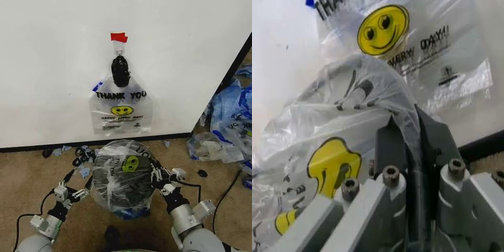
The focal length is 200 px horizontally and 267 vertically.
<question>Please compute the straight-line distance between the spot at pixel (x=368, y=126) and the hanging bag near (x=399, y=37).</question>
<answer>Around 27.5 centimeters</answer>
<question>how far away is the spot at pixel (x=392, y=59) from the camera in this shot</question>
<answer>Around 40.7 centimeters</answer>
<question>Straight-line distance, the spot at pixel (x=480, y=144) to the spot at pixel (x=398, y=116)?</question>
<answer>Around 49.1 centimeters</answer>
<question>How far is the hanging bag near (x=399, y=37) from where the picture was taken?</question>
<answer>Around 38.0 centimeters</answer>
